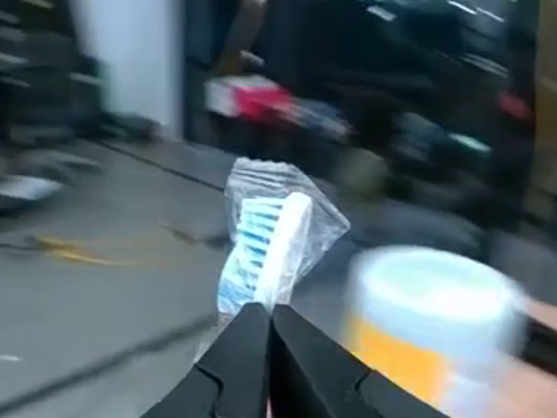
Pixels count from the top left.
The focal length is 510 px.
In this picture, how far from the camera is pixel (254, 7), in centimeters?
442.7 cm
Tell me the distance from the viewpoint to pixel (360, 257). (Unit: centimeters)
300.8 cm
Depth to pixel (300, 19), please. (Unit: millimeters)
4226 mm
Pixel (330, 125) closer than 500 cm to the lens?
yes
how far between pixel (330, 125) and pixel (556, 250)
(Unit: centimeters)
182.1 cm
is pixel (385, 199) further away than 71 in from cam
yes
